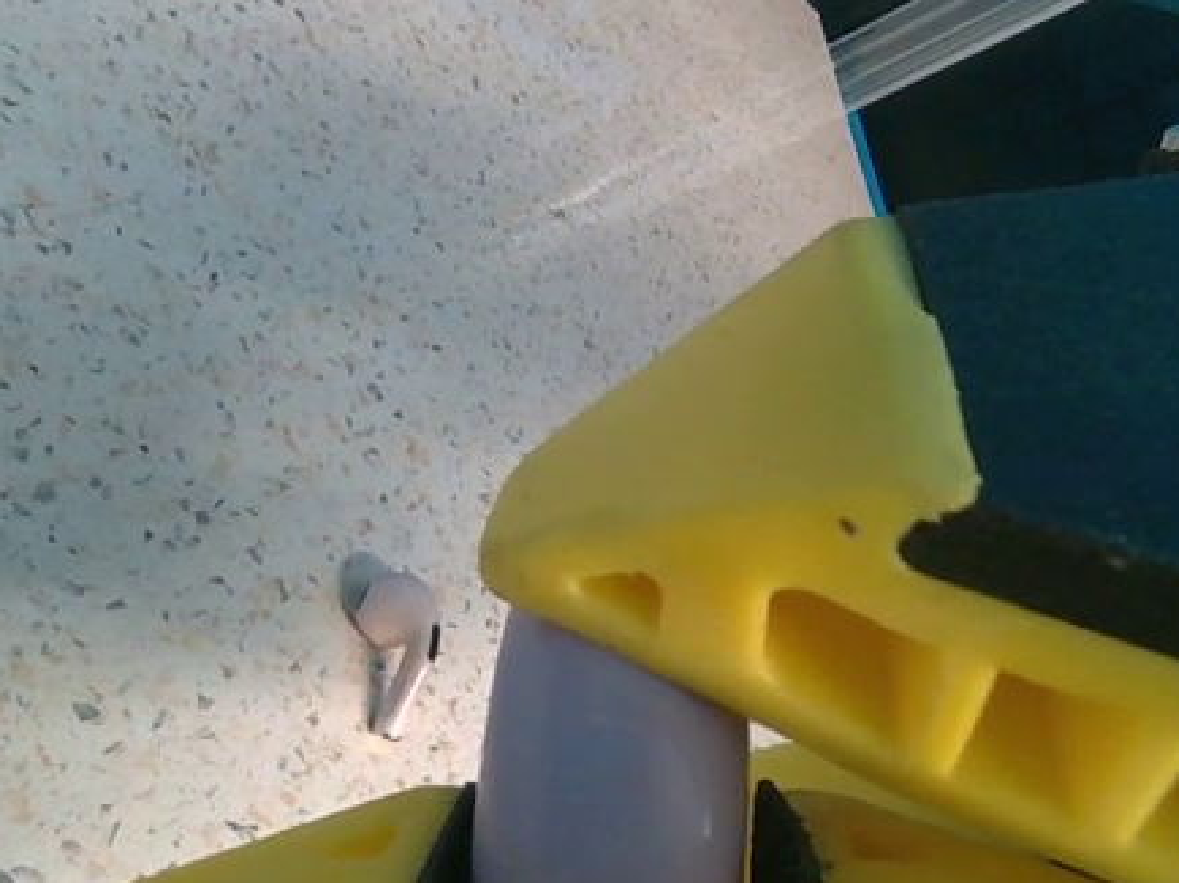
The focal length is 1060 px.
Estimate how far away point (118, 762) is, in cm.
16.4
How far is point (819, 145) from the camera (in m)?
0.63
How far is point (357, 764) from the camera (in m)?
0.20
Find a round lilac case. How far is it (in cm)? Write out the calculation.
Pixel: (601, 715)
Edge pixels: (474, 854), (742, 875)
Size in the image = √((742 - 474)² + (875 - 854)²) = 269 px
True size ≈ 1.9 cm
Depth = focal length × true size / size in the image = 1060 × 1.9 / 269 = 7.5 cm
